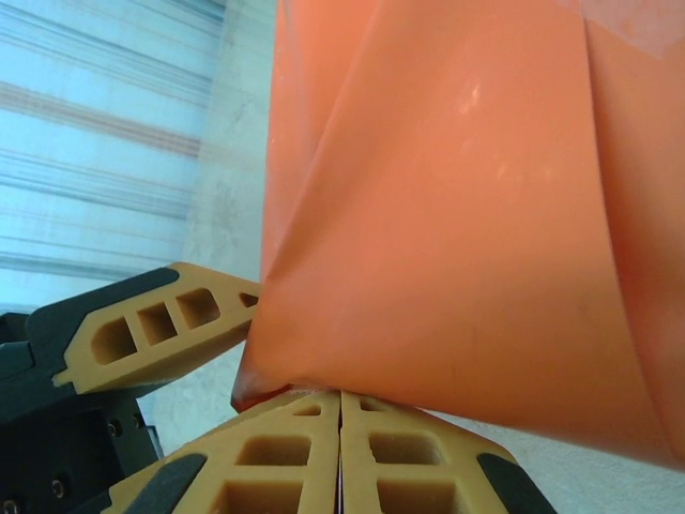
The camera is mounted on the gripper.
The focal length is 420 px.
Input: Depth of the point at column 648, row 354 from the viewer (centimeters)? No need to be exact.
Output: 6
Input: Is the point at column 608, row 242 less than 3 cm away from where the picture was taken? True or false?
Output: False
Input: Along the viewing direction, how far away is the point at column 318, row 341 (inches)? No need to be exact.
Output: 4
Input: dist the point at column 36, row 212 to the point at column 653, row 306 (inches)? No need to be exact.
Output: 29
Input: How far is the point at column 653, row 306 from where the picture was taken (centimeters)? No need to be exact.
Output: 6
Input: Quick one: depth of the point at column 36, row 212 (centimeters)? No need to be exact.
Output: 60
